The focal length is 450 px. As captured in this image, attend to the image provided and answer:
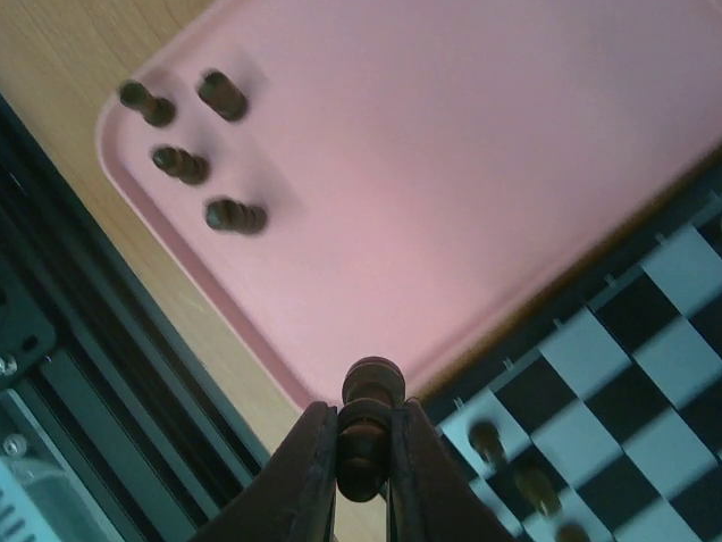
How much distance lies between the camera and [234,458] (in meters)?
0.254

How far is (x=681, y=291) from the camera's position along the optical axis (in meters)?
0.217

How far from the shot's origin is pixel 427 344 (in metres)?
0.238

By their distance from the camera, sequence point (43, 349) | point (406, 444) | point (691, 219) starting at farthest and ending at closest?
point (43, 349) > point (691, 219) > point (406, 444)

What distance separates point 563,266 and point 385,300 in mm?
94

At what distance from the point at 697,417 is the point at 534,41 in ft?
0.682

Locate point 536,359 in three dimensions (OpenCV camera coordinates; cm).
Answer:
(8.8, 4.4, 22.2)

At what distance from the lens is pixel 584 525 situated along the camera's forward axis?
220 mm

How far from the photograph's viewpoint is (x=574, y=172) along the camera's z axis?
9.13 inches

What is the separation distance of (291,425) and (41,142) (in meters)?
0.215

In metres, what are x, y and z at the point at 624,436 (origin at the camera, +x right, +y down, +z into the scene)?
(0.131, 0.082, 0.219)

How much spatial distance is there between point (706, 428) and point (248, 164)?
0.270 meters

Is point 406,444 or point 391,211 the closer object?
point 406,444

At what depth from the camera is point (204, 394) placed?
0.827 ft

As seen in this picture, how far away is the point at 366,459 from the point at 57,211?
0.269 metres

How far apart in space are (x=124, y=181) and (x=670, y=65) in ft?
0.970

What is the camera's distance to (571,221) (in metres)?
0.232

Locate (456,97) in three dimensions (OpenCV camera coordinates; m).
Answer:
(0.051, -0.092, 0.235)

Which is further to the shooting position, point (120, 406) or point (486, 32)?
point (120, 406)

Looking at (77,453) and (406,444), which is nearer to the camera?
(406,444)

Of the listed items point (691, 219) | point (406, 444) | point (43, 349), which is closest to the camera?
point (406, 444)

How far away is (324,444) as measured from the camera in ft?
0.238

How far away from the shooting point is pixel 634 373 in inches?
8.61
